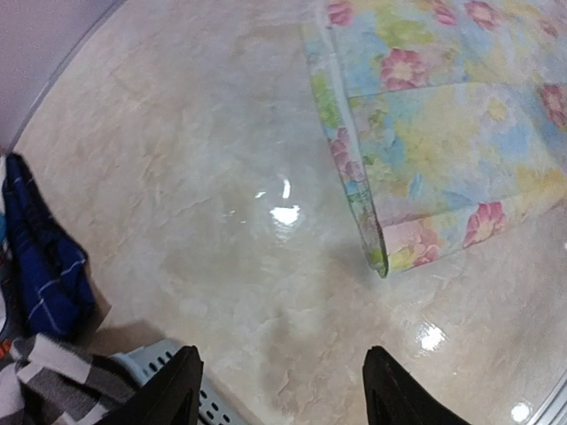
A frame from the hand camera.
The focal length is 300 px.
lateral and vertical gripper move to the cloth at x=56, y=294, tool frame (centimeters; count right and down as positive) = -20, 7
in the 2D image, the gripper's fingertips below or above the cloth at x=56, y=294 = below
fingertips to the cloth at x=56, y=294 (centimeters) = 24
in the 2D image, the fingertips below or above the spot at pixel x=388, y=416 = above
